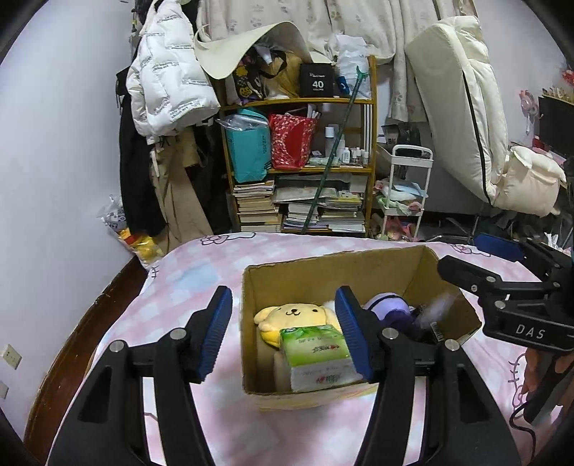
Question: Please report the distance between the lens and the wooden shelf at pixel <302, 170>. Give it in millimetres.
Answer: 967

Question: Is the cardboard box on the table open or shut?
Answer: The cardboard box is open, with its contents showing.

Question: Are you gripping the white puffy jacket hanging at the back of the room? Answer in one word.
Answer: No

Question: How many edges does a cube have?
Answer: Twelve edges

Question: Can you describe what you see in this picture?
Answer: Black robot grippers reach toward an open cardboard box of assorted items on a pale patterned tabletop, with a cluttered shelf, hanging coats and a small white rack behind it.

Question: If I'm looking through this camera, how far away is the surface at <434, 307> (millimetres)?
Answer: 231

Question: Determine whether the green pole at pixel <331, 156> is located at a distance greater than 1800 mm from the camera.
Answer: no

